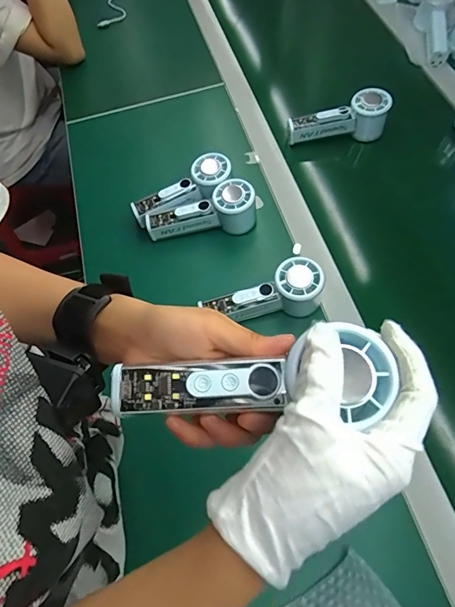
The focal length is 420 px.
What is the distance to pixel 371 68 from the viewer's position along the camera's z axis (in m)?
0.990

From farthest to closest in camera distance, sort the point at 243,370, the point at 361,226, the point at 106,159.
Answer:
the point at 106,159
the point at 361,226
the point at 243,370

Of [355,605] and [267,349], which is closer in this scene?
[267,349]

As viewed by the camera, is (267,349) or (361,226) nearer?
(267,349)

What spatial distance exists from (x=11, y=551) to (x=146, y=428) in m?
0.234

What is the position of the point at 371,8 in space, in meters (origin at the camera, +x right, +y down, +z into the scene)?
(0.300, -0.619, 0.863)

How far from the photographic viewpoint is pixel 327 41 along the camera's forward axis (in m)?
1.180

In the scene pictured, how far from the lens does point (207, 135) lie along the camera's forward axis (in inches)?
32.37

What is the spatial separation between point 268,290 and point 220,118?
43.2 centimetres

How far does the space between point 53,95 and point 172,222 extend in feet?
2.340

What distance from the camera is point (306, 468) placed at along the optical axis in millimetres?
189

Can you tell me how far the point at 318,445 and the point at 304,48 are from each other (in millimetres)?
1504

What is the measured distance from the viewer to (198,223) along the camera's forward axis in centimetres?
58.2

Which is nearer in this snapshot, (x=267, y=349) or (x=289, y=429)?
(x=289, y=429)

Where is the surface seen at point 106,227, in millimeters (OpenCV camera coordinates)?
(-315, -198, 1052)

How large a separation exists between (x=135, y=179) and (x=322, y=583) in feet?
2.806

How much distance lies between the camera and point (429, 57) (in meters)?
0.748

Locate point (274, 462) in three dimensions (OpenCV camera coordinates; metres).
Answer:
(0.021, 0.071, 0.194)

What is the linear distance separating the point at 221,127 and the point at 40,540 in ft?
2.418

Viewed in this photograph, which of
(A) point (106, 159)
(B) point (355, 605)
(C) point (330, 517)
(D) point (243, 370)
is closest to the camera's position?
(C) point (330, 517)

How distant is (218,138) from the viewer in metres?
0.807

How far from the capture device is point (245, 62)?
1848 mm

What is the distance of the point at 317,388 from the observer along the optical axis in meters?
0.202
